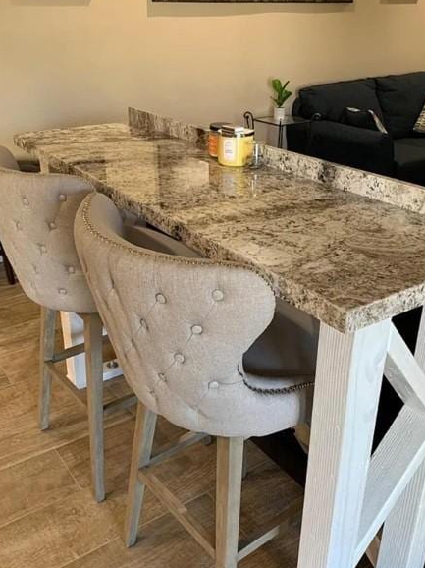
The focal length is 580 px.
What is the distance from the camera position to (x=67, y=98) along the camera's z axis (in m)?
3.48

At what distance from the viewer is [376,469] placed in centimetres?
123

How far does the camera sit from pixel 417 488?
1.29m

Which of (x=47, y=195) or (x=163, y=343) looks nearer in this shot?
(x=163, y=343)

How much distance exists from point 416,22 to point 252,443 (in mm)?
4429

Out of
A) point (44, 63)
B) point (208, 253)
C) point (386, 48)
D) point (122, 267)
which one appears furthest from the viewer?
point (386, 48)

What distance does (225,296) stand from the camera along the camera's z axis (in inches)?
36.0

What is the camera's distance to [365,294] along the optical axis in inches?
36.0

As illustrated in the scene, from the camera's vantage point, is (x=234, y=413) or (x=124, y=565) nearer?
(x=234, y=413)

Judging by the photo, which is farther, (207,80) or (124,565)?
(207,80)

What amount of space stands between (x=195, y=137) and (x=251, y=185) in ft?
1.91

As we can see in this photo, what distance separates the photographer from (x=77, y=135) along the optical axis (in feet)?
7.20

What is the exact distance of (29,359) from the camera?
2572 mm

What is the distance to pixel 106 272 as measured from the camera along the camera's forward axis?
1.05 m

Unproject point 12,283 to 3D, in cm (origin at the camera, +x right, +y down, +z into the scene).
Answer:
(-114, 0, 329)

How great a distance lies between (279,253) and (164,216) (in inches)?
13.0

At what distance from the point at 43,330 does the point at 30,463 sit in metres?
0.46

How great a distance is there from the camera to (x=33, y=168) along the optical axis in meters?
3.12

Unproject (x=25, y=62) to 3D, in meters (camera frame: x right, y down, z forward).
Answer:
(-1.07, -1.26, 3.29)

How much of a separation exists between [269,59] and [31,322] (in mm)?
2652

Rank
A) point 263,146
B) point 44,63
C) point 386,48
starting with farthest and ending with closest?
1. point 386,48
2. point 44,63
3. point 263,146

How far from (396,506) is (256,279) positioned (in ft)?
2.56

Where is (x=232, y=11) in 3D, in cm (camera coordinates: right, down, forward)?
(13, -185, 396)
